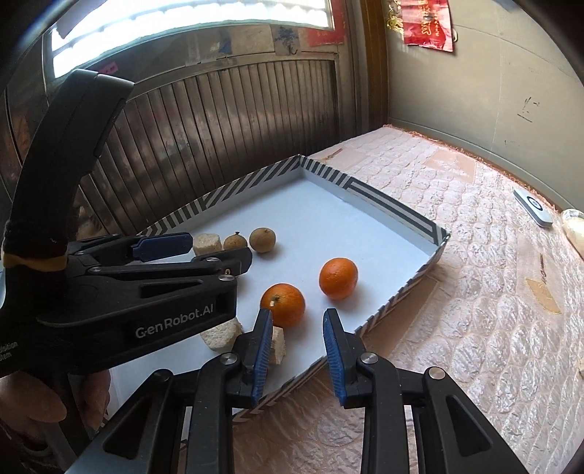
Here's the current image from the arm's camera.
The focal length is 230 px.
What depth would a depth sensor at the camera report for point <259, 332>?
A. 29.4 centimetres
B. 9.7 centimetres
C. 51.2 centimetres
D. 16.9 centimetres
B
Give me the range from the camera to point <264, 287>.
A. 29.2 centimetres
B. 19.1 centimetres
B
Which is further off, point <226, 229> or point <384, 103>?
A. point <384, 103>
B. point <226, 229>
A
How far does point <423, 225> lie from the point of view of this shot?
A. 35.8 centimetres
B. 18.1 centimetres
B
